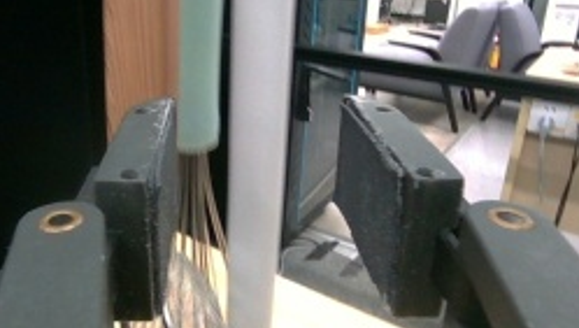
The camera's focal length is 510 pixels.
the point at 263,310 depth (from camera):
0.199 m
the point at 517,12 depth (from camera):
3.075 m
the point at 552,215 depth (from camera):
1.475 m
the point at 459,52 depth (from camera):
3.134 m
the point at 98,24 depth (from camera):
1.304 m
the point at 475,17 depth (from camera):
3.066 m
